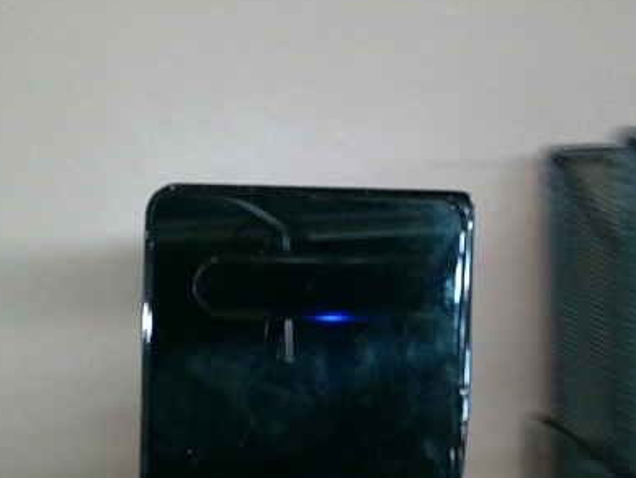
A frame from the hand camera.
distance from the surface at (211, 434) to the long black phone at (304, 439) is roughly 1.9 centimetres
The image puts the long black phone at (304, 439) at a depth of 12.9 centimetres.
Measured from the camera, the surface at (66, 28) is 28.6 centimetres away.
Depth-wise, the surface at (618, 287) exceeds the surface at (407, 446) by 12.0 centimetres.
The estimated depth of the surface at (211, 434) from the camera is 12.9 centimetres.
The range from the camera to the surface at (537, 97) is 31.1 centimetres.
